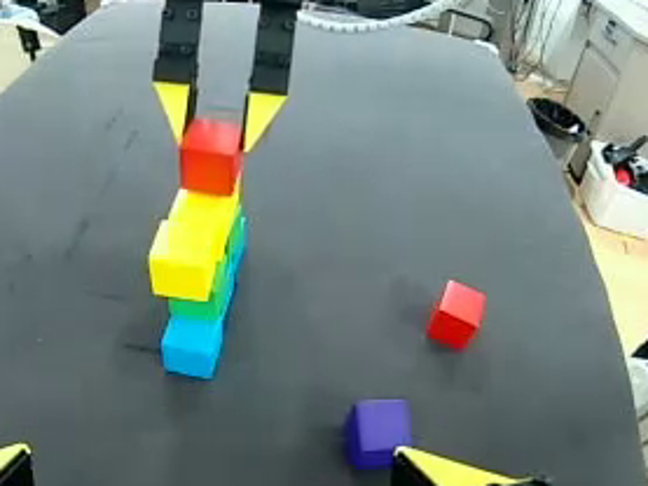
### distance from camera to the spot at <61, 29>? No need to be exact.
roughly 86 inches

### distance from camera to the spot at <136, 31>? No need to be exact.
roughly 26 inches

### distance from camera to the spot at <31, 181>? No need to be exact.
roughly 15 inches

### distance from camera to the spot at <17, 379>? No need to be exact.
roughly 10 inches

### distance from camera to the spot at <345, 360>? No need to be exact.
roughly 13 inches

### distance from camera to the spot at <590, 50>? No need to be exact.
roughly 73 inches

